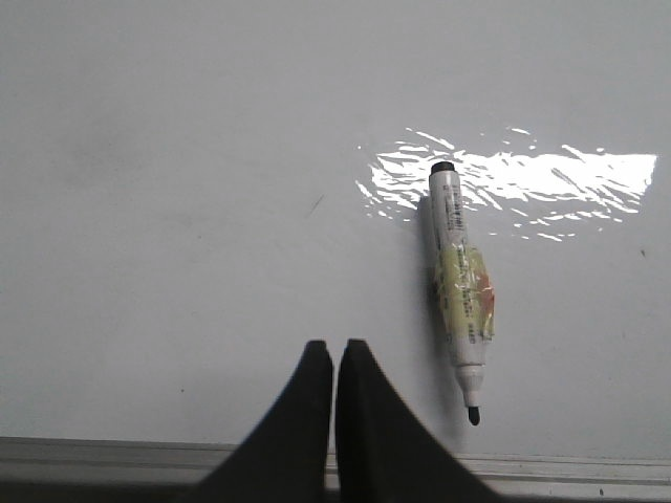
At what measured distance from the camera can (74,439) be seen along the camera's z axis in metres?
0.242

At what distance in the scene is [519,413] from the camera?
24.9 cm

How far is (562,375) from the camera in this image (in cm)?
25.6

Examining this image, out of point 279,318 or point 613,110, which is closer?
point 279,318

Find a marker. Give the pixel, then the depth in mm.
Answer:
(460, 288), 246 mm

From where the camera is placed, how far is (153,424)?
24.5 cm

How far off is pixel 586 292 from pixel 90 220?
0.268m

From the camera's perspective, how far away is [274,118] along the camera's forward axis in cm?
31.1

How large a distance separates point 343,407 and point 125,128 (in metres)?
0.262

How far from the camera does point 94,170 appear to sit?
296mm

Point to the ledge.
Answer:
(106, 454)

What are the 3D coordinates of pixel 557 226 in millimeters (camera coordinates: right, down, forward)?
(122, -2, 287)

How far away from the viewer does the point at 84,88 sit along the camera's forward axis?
1.041ft

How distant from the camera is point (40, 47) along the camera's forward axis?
32.9cm

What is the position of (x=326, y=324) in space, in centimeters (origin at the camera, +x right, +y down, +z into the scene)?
(-0.5, 4.8, 26.4)

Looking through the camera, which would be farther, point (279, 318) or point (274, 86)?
point (274, 86)

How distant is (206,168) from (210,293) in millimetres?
75

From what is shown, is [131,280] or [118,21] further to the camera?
[118,21]

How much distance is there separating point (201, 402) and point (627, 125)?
28.7 centimetres
